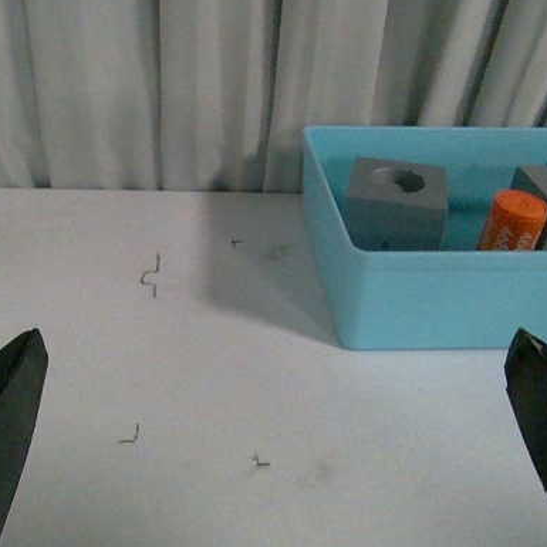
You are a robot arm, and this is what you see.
**Question:** how far to the orange cylinder seen at (517,216) from the fingertips
Measure in mm.
**Answer:** 428 mm

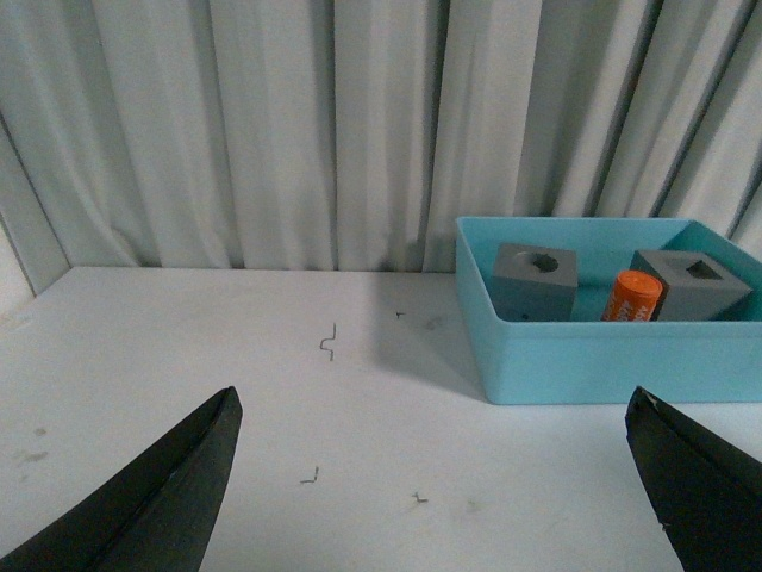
**Question:** how far to the blue box seen at (528,366) from the fingertips
Measure in mm.
**Answer:** 352 mm

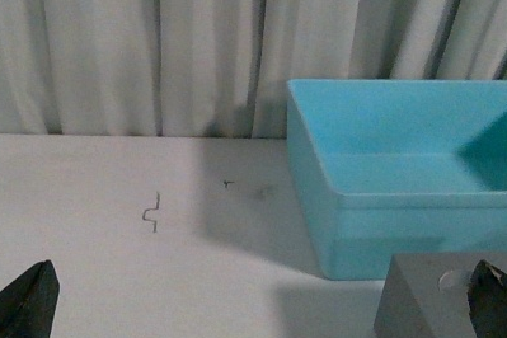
**Question:** how far to the gray cube seen at (423,327) from the fingertips
Measure in mm.
**Answer:** 268 mm

